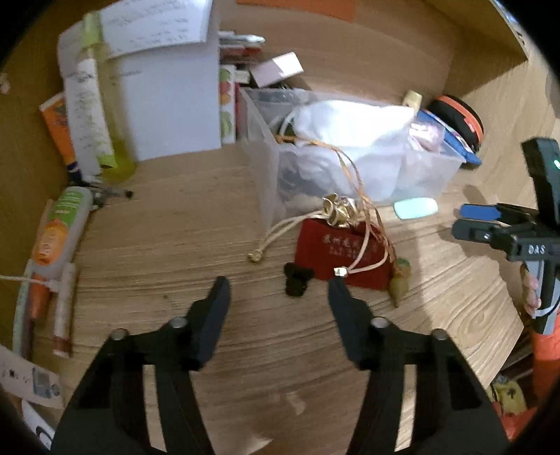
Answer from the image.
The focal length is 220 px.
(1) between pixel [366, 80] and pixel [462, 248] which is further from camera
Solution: Given pixel [366, 80] and pixel [462, 248], the farther one from the lens is pixel [366, 80].
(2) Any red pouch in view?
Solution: Yes
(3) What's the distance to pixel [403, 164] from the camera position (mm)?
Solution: In camera coordinates, pixel [403, 164] has a depth of 166 millimetres.
